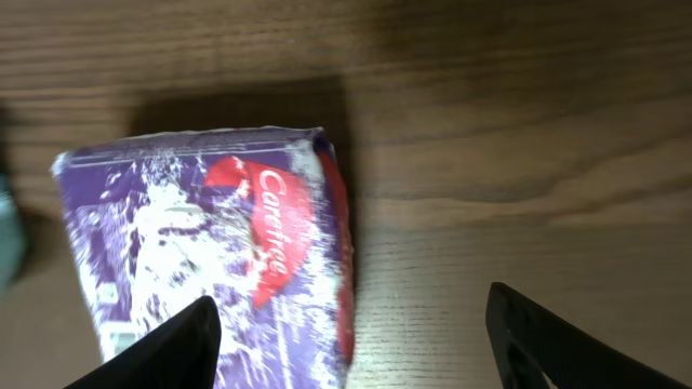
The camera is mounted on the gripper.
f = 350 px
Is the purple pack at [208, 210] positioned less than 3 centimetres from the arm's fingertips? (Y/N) N.
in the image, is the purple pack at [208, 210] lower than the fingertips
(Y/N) N.
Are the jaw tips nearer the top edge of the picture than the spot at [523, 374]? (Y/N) Y.
